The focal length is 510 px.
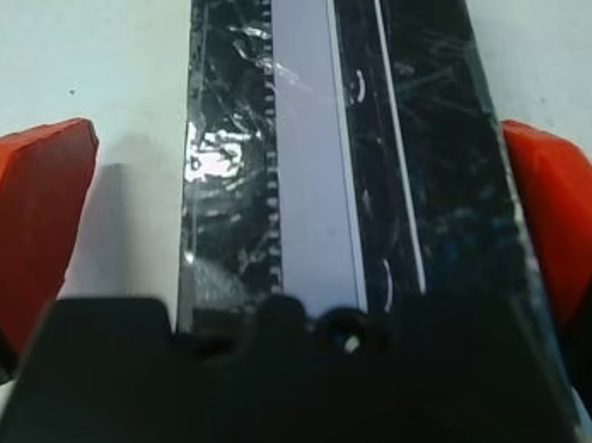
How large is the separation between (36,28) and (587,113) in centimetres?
14.8

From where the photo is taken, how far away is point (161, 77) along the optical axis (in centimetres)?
13.3

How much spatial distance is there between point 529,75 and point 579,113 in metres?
0.015

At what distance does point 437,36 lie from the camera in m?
0.102

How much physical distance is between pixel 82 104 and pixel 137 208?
0.035 metres

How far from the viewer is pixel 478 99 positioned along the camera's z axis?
3.77 inches

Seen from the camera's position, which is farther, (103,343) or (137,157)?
(137,157)

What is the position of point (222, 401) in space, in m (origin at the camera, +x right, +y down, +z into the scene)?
(-0.007, 0.017, 0.051)

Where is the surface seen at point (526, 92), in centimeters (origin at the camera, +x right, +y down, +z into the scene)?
(5.7, -3.2, 12.7)

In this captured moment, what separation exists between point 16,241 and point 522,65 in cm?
12.2

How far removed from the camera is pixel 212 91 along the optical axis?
9.9 centimetres

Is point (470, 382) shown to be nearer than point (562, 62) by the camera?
Yes

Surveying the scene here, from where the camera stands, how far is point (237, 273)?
0.084m

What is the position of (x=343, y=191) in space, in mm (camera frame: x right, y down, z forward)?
(8, -5, 89)

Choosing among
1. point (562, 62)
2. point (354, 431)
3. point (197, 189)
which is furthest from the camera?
point (562, 62)

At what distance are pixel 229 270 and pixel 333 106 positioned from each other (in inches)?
1.44

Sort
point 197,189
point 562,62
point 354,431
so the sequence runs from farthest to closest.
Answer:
point 562,62, point 197,189, point 354,431

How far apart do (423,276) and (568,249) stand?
2.4 centimetres

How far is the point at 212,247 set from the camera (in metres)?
0.086

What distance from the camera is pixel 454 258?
0.083m

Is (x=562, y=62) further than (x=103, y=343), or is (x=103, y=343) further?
(x=562, y=62)

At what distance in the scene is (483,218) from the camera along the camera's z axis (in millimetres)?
86

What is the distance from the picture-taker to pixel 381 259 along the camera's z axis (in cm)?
8.4
